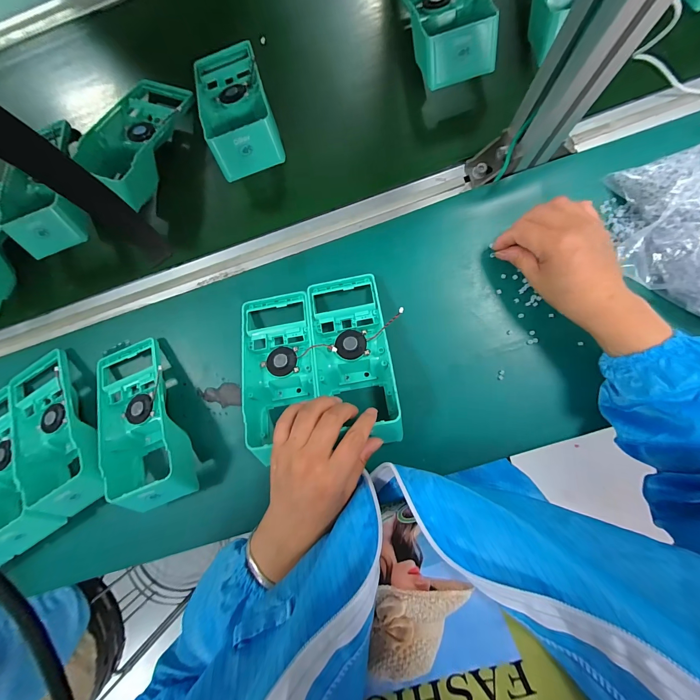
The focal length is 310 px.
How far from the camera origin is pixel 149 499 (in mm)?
338

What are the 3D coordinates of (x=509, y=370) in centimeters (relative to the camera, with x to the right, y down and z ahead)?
(17.9, 2.3, 35.0)

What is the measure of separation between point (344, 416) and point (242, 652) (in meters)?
0.17

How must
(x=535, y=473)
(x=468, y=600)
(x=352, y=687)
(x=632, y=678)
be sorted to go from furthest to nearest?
(x=535, y=473), (x=468, y=600), (x=352, y=687), (x=632, y=678)

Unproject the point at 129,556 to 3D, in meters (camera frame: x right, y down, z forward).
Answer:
(-0.276, 0.258, 0.391)

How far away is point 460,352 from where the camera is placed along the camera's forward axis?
0.35m

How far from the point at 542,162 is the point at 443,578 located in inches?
16.50

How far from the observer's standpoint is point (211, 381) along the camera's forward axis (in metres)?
0.38

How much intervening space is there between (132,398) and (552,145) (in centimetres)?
54.2

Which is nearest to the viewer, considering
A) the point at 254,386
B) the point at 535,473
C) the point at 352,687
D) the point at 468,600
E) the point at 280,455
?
the point at 352,687

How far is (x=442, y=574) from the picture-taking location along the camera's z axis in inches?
8.68

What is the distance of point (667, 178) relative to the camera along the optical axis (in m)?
0.32

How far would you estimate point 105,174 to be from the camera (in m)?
0.39

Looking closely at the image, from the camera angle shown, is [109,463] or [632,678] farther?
[109,463]

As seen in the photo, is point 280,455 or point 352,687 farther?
point 280,455

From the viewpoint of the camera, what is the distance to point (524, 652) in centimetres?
17.7

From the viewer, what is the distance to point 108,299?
1.287ft

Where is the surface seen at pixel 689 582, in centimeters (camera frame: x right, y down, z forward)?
(20.0, 13.7, 18.4)

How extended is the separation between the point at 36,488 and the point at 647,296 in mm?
718

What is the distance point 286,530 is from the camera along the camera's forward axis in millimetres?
275

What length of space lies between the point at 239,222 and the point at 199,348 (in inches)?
6.66

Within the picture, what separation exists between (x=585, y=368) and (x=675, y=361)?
0.283 feet

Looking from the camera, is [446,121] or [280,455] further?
[446,121]
